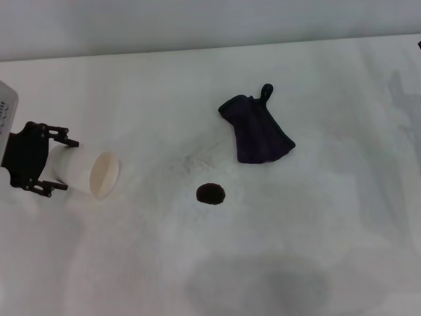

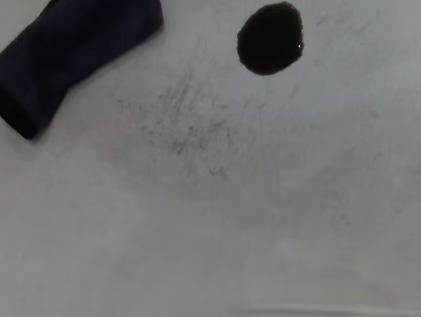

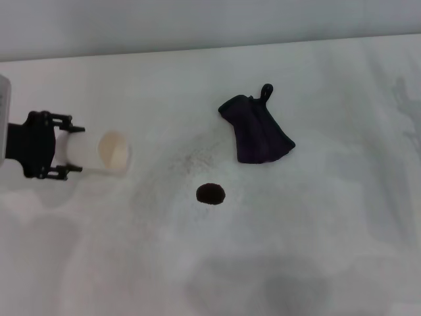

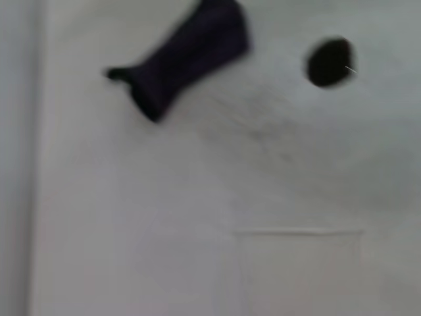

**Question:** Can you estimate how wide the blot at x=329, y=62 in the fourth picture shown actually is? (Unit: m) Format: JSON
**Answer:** {"result_m": 0.032}

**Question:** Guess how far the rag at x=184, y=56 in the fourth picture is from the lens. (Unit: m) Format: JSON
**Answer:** {"result_m": 0.332}

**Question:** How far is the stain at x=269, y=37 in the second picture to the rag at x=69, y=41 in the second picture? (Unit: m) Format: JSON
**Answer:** {"result_m": 0.117}

